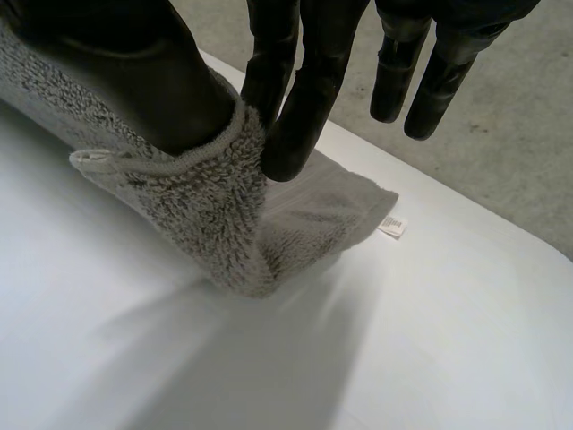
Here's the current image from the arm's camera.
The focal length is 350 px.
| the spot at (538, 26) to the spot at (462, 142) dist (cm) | 18.9 |
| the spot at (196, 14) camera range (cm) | 73.7 |
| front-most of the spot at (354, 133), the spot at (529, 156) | spot at (529, 156) |
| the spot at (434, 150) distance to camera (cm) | 62.2 |
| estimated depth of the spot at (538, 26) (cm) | 50.9 |
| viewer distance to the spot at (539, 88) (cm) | 53.0 |
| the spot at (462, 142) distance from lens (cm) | 59.9 |
